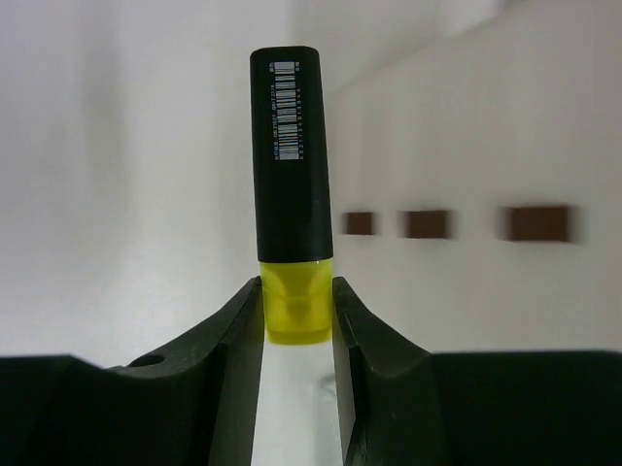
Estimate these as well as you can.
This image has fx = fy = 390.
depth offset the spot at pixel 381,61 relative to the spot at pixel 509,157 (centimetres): 15.9
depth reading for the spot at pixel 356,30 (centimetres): 36.8
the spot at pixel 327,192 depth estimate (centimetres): 13.4
